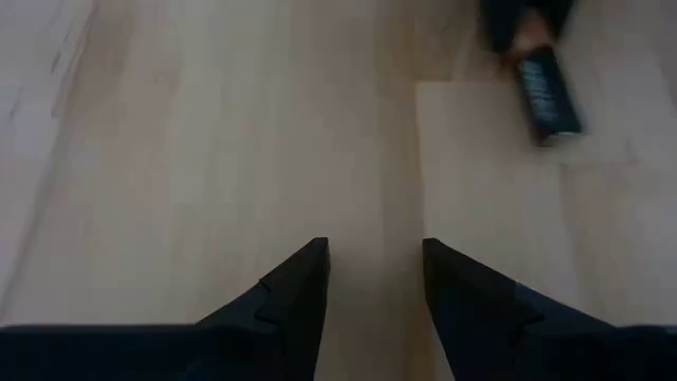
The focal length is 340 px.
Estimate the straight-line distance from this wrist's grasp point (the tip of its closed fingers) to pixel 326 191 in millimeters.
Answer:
25

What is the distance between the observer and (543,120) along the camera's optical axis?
0.109 meters

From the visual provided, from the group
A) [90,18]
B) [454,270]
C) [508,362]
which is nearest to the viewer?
[508,362]

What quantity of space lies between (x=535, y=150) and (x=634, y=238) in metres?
0.037

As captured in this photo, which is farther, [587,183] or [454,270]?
[587,183]

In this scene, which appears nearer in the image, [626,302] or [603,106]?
[626,302]

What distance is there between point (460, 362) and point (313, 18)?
125mm

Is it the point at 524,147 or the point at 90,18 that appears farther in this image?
the point at 90,18

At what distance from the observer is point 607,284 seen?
9.7 cm

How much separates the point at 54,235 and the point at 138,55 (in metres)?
0.072

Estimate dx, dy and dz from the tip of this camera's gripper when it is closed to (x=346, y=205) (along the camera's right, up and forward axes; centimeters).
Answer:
(-0.8, 1.5, 0.1)

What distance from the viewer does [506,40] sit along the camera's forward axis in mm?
120

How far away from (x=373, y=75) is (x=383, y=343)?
0.090m

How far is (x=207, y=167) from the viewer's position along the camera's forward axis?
4.56 inches

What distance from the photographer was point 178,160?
117mm

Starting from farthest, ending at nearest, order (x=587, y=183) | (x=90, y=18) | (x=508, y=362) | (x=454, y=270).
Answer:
1. (x=90, y=18)
2. (x=587, y=183)
3. (x=454, y=270)
4. (x=508, y=362)

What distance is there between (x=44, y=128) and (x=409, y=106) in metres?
0.133

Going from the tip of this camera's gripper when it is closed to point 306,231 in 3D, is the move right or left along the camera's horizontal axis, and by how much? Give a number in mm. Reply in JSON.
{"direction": "left", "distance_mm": 21}

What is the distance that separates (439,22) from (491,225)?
3.10 inches

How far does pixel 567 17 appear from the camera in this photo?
0.117m

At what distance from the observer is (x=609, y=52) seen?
0.395 feet

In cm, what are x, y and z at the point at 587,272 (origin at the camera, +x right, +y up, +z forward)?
(7.2, -2.3, 9.9)

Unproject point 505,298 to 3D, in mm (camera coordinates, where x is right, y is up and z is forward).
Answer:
(32, -20, 66)

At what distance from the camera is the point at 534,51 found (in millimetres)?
116

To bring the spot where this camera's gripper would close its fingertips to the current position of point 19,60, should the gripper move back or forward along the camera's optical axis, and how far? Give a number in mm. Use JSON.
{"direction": "forward", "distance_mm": 25}

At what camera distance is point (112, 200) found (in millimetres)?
114

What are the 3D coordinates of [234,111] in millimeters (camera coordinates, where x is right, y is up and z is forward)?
(-38, 29, 122)
